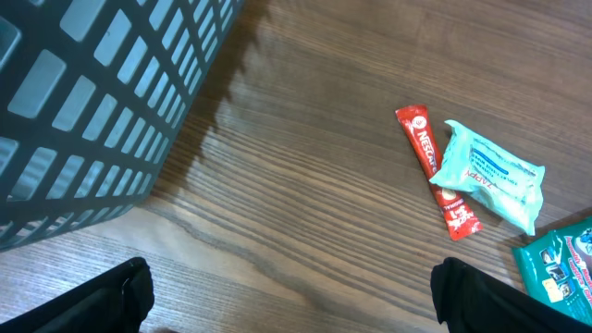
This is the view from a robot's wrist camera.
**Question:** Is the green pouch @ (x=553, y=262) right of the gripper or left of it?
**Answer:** Hmm, right.

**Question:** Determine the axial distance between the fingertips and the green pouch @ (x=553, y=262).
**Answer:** Looks like 0.167 metres.

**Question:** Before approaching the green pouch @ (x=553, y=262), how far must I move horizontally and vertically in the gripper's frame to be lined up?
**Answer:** You'd move 0.269 metres right and 0.155 metres down.

